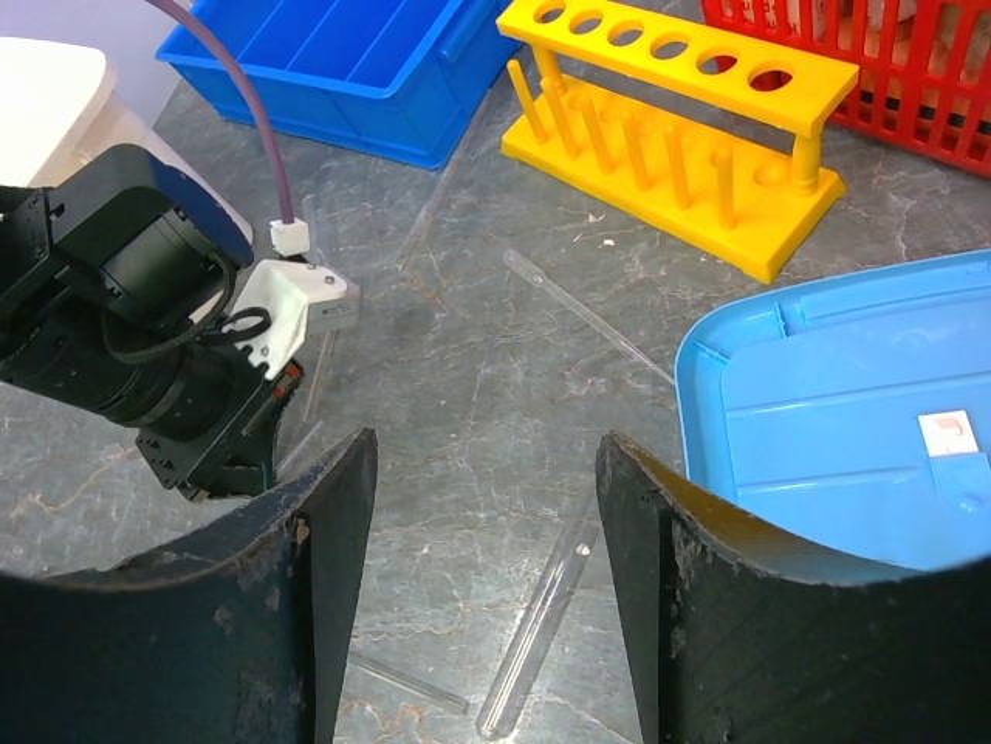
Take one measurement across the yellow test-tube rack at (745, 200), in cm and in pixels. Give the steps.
Actual size: about 21.4 cm
Edge pixels: (519, 96), (840, 181)
Size in pixels = sqrt((840 - 519)^2 + (181 - 96)^2) = 332 px
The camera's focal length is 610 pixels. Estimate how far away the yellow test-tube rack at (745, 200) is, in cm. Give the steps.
Distance from the camera = focal length * actual size / size in pixels = 610 * 21.4 / 332 = 39.3 cm
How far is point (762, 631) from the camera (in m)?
0.061
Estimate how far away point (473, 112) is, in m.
0.506
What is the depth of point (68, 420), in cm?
55.5
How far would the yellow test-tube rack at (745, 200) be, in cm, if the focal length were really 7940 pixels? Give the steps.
Distance from the camera = focal length * actual size / size in pixels = 7940 * 21.4 / 332 = 511.8 cm
